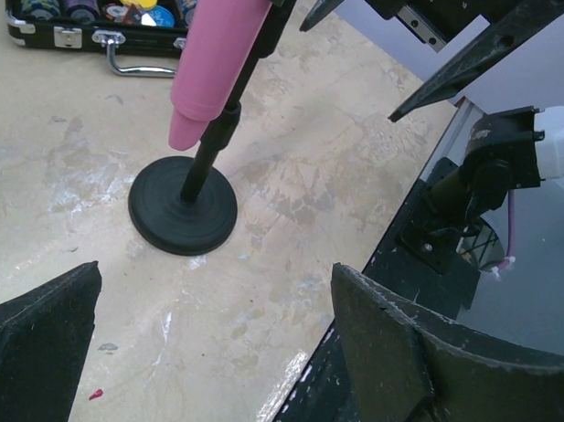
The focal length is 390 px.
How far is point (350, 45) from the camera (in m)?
0.678
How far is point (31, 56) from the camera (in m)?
0.437
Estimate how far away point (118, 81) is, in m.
0.459
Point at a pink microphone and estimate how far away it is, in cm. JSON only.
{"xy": [234, 6], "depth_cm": 17.0}
